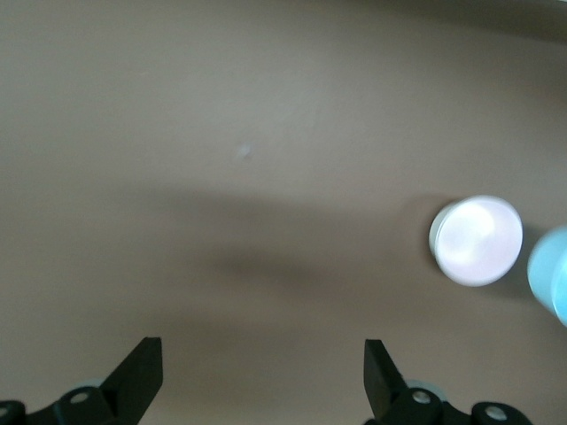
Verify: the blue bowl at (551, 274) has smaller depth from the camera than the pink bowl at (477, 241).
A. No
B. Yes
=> B
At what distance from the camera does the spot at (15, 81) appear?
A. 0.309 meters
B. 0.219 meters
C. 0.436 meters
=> C
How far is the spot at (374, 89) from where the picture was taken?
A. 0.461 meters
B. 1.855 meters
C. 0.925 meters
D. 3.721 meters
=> A
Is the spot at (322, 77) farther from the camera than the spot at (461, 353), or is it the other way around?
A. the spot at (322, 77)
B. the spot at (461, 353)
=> B
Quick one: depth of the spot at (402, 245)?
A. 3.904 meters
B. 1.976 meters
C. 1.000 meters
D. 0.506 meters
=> D
